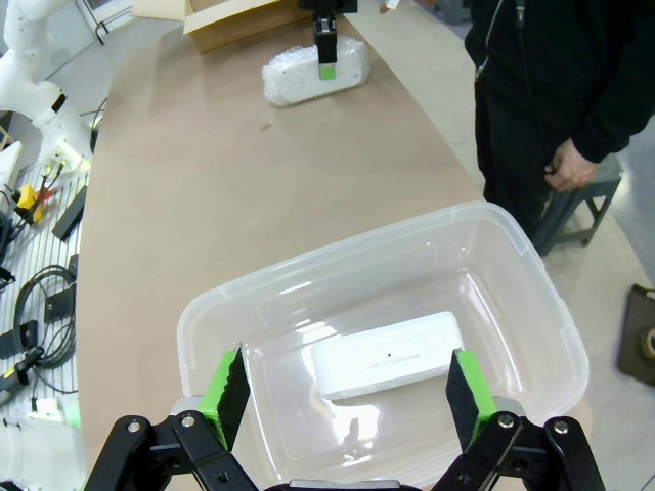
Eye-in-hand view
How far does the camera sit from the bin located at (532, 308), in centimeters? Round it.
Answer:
31 cm.
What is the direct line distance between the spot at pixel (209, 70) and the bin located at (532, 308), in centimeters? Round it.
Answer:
73 cm.
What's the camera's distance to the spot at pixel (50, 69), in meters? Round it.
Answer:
3.02 m.
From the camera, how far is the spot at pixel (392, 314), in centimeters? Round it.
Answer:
40 cm.
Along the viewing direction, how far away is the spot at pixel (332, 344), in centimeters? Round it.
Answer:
32 cm.
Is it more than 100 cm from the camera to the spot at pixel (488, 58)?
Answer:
No.
